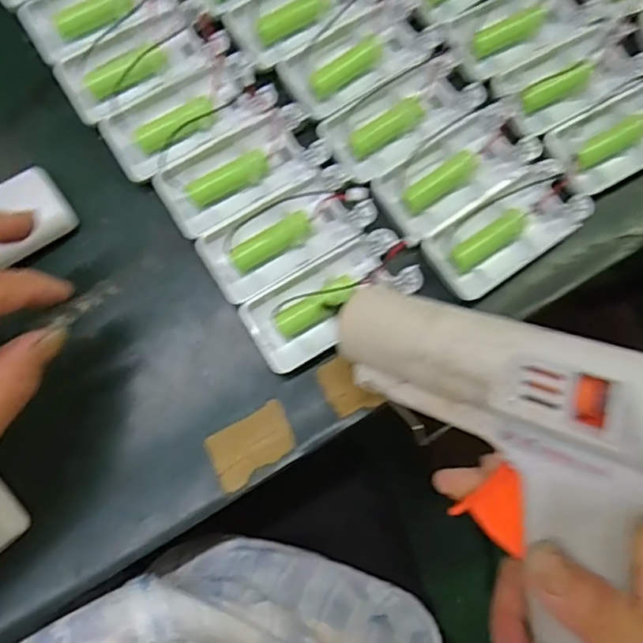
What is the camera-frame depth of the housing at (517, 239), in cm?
34.4
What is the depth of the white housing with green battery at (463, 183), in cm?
35.1
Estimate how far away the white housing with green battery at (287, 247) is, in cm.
34.4
